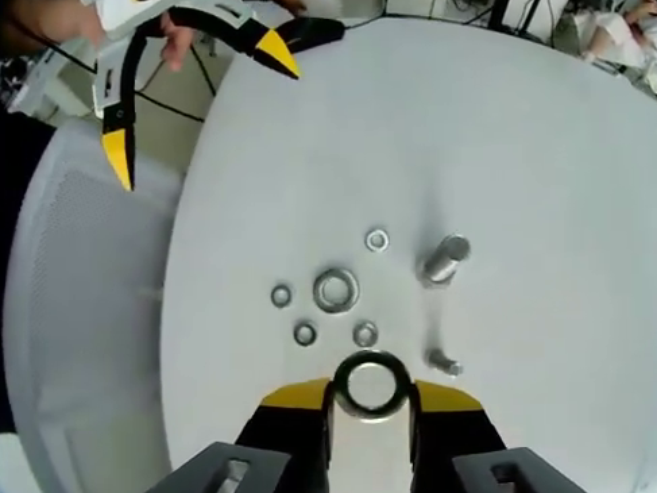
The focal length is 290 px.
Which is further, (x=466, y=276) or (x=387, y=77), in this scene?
(x=387, y=77)

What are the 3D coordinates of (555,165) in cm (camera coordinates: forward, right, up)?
(22.8, 23.9, 9.2)

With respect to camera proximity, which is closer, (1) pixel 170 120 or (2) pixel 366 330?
(2) pixel 366 330

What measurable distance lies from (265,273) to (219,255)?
5.1 centimetres

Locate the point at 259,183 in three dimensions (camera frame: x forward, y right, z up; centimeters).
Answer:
(26.7, -6.7, 6.1)

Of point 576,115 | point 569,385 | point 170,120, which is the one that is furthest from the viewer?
point 170,120

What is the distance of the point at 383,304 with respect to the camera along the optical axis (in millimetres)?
218

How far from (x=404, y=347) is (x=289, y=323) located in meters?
0.09

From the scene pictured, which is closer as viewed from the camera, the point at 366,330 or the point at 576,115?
the point at 366,330

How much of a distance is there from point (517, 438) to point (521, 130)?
31.2 centimetres

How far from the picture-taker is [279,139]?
27.8 cm

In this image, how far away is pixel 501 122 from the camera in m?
0.25

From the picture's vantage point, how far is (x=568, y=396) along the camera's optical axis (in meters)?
0.17

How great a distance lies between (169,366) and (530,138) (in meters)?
0.44

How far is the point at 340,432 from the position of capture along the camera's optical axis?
0.19 m

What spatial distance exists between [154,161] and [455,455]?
338mm

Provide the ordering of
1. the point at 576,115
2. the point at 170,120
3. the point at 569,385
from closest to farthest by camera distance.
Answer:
the point at 569,385, the point at 576,115, the point at 170,120

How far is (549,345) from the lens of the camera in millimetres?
184

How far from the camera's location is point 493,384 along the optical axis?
0.606 feet

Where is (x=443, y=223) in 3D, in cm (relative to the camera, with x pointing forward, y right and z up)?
(22.9, 9.7, 2.0)

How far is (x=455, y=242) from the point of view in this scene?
15.7cm

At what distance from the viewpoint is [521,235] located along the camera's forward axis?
0.21m

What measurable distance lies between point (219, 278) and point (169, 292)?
6.1cm
